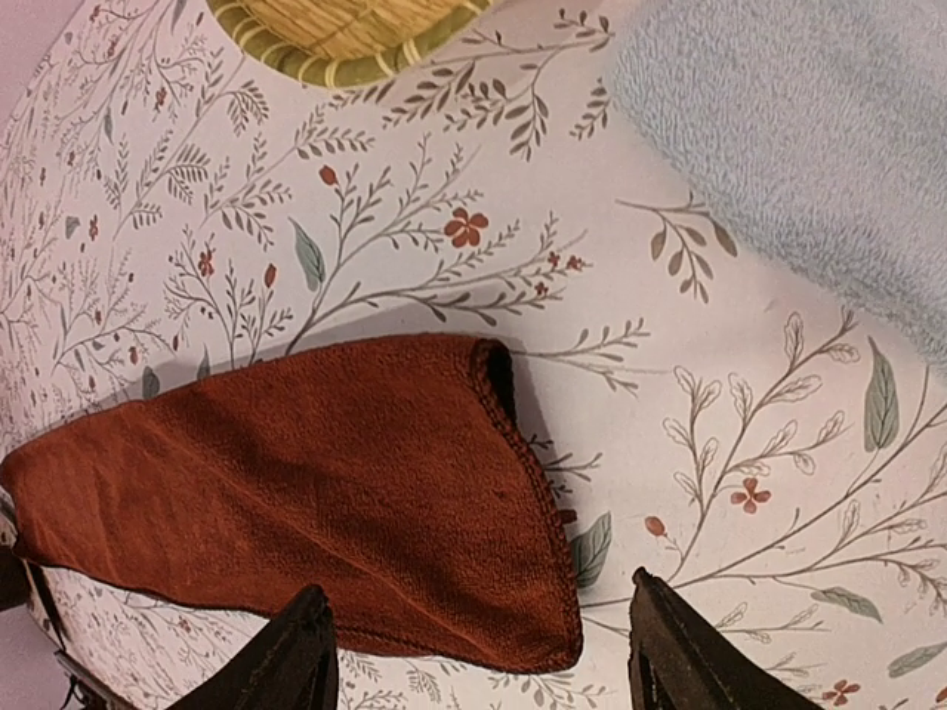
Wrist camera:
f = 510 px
For a straight-on approach to the light blue towel at (796, 111), shift the end effector 9.4 cm to the right and 10.2 cm up.
The straight-line distance between the gripper tips and the cloth at (366, 469) is 10.3 cm.
The axial distance from the jaws to the light blue towel at (796, 111) is 7.3 cm.
